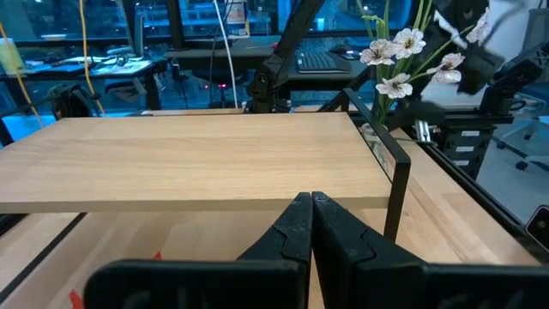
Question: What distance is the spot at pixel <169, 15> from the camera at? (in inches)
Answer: 40.0 in

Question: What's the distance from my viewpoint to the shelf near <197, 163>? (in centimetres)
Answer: 26.9 cm

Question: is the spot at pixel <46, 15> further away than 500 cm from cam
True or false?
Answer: False

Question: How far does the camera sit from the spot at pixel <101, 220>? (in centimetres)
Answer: 42.5 cm

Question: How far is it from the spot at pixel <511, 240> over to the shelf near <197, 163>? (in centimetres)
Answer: 41.9 cm

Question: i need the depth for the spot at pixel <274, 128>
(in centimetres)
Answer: 34.5 cm

